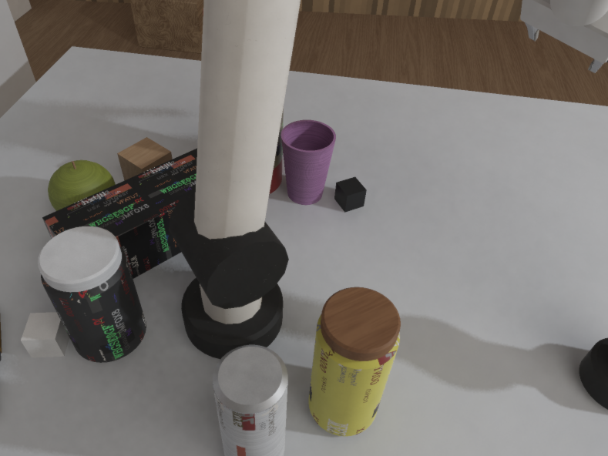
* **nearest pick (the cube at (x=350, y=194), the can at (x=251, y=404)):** The can
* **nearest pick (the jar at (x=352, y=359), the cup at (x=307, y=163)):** The jar
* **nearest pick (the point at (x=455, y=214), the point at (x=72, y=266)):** The point at (x=72, y=266)
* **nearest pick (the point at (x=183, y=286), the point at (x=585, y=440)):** The point at (x=585, y=440)
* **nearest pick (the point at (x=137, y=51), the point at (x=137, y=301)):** The point at (x=137, y=301)
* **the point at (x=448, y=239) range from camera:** 651 millimetres
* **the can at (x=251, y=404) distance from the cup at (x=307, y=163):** 342 millimetres
